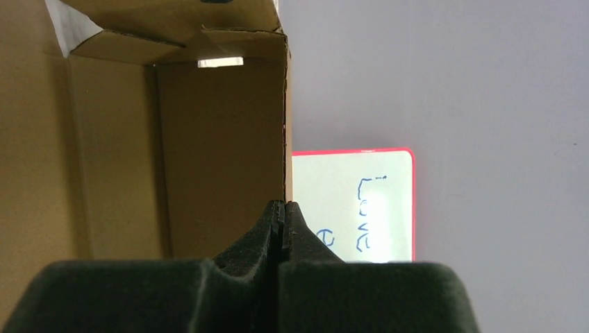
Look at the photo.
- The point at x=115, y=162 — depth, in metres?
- 0.184 metres
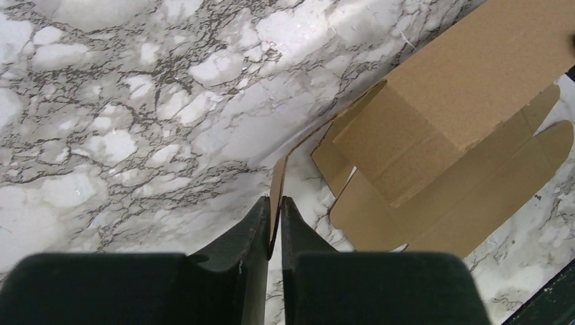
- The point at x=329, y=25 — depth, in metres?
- 0.233 metres
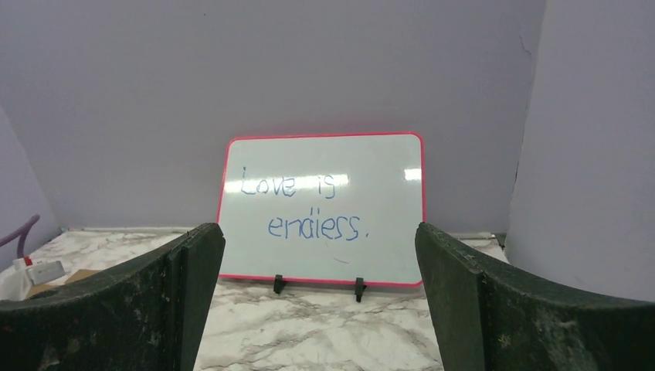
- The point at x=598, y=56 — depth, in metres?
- 0.458 metres
